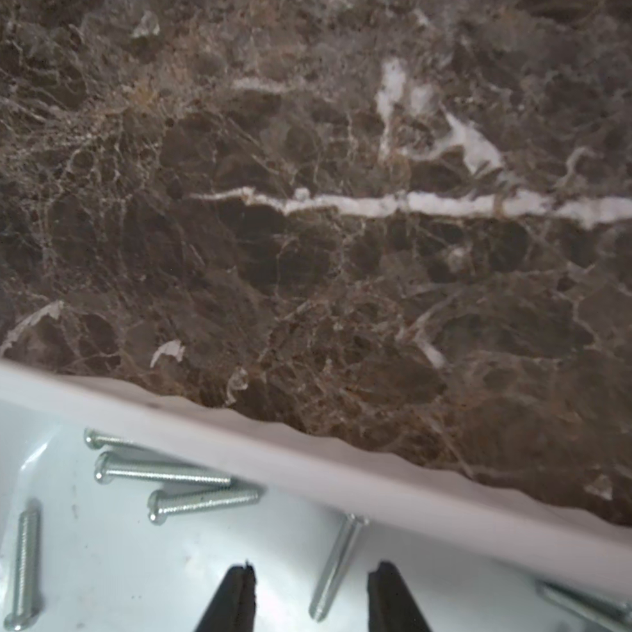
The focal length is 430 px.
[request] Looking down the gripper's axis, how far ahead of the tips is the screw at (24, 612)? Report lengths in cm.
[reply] 2.6 cm.
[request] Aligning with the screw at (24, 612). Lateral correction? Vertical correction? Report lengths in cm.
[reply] Left: 9.1 cm / down: 4.6 cm.
